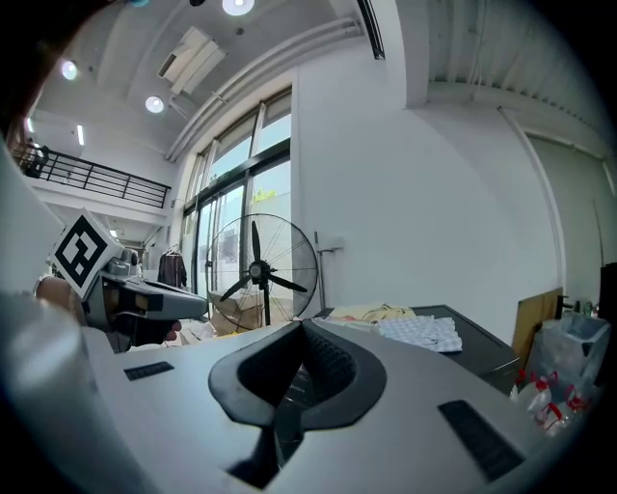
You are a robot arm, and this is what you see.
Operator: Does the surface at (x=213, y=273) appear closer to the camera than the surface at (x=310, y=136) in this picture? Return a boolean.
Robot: False
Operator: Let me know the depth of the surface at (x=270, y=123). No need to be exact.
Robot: 78 inches.
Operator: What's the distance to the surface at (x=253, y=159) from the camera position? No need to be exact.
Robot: 74 inches.
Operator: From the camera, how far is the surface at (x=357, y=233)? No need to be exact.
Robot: 37 inches.
